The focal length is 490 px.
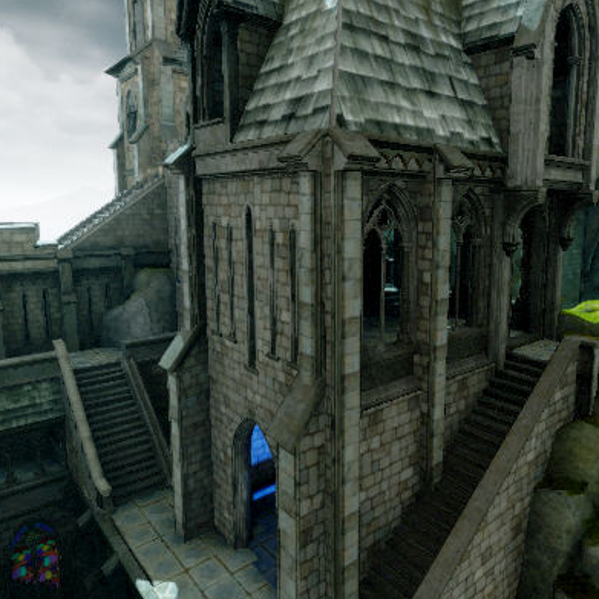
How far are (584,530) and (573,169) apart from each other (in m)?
10.9

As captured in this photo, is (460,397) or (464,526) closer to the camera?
(464,526)

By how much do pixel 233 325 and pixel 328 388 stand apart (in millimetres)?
4953

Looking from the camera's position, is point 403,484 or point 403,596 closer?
point 403,596

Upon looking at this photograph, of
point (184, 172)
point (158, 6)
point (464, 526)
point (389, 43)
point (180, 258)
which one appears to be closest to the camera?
point (464, 526)

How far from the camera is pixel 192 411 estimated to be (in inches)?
670

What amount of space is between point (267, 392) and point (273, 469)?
254 inches

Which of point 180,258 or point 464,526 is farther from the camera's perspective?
point 180,258

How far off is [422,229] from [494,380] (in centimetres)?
596

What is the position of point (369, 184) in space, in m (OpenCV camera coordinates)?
(1.74, -2.78, 11.55)

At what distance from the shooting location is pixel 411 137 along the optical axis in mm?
11712

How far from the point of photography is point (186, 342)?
16481 millimetres

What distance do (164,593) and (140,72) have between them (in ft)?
90.1

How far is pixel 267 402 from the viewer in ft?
46.4

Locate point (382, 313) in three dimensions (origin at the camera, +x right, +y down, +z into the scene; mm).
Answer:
(2221, 343, 12671)

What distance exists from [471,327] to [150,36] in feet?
88.6

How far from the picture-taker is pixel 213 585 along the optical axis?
1555cm

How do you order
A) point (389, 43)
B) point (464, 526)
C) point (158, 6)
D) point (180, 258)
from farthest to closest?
point (158, 6)
point (180, 258)
point (389, 43)
point (464, 526)

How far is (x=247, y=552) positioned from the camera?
55.2 ft

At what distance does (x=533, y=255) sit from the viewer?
16.9 m

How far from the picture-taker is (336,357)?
10967 mm

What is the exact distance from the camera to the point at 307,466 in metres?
11.4

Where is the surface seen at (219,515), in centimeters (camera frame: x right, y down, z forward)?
(-256, 733, 1772)
